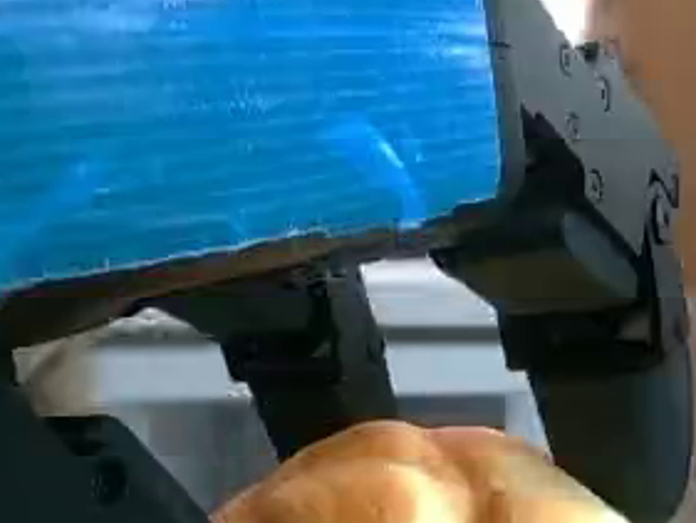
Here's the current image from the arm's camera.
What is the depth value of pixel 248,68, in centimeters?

7.1 cm

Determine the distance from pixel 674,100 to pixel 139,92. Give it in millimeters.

3452 mm

